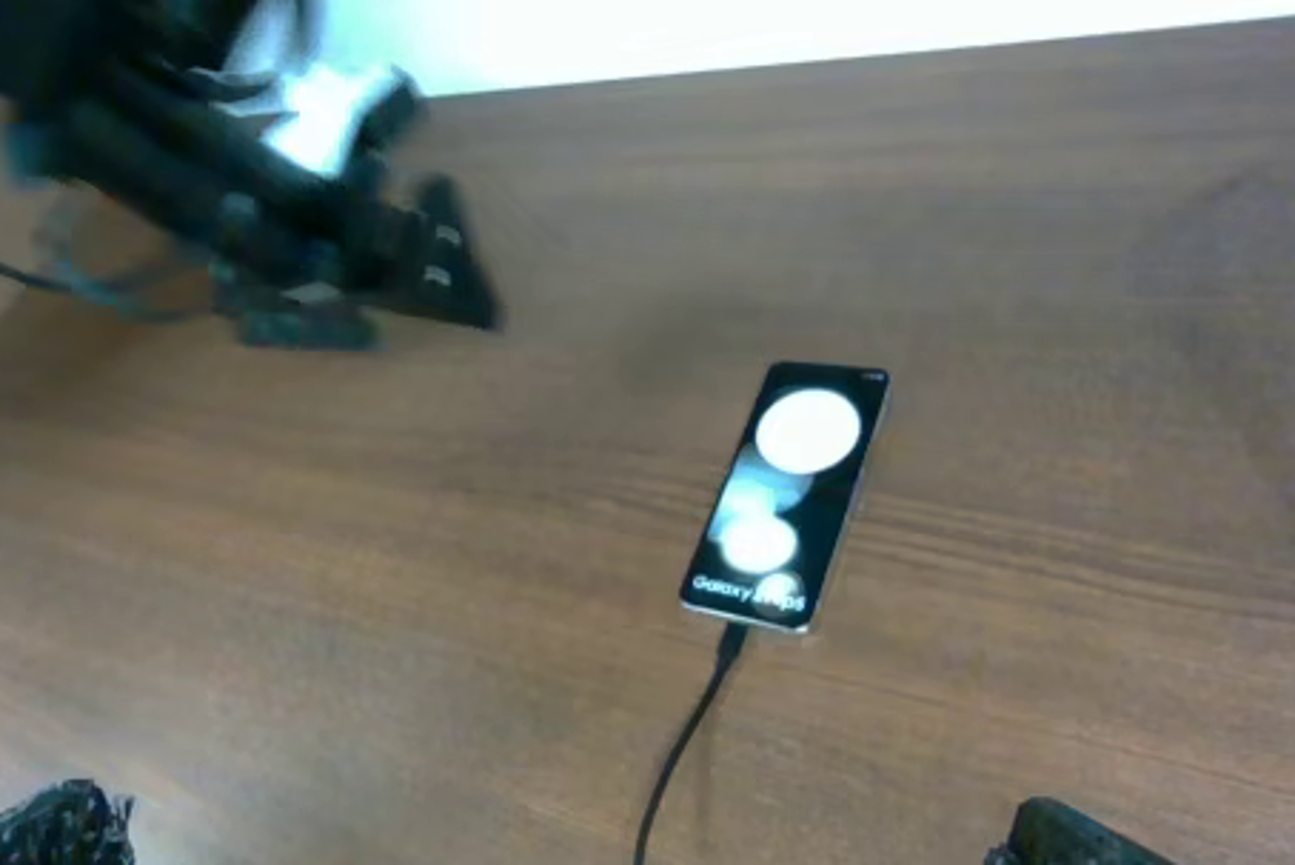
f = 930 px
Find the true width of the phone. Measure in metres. It measures about 0.071 metres.
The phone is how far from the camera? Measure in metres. About 0.496 metres.
